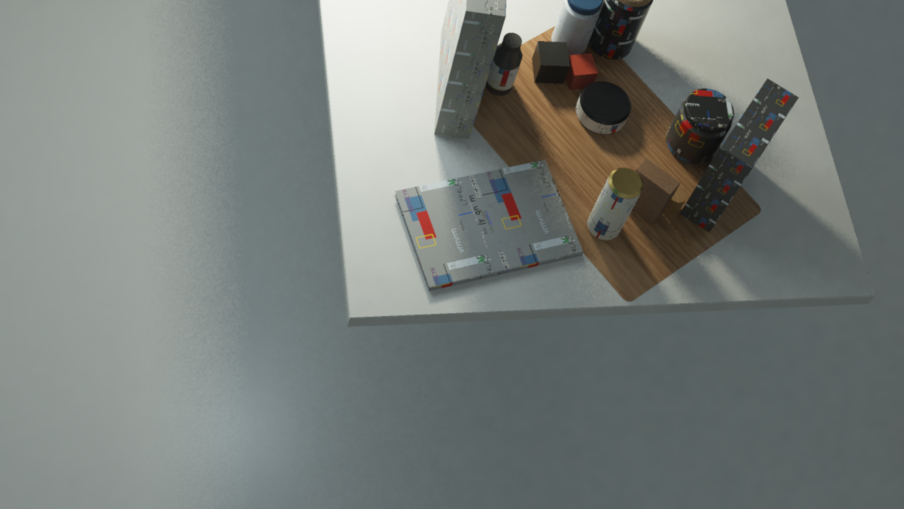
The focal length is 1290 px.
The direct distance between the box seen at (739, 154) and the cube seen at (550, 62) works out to 0.37 m.
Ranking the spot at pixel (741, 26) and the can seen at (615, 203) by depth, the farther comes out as the spot at pixel (741, 26).
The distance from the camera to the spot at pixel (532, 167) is 2.02 m.
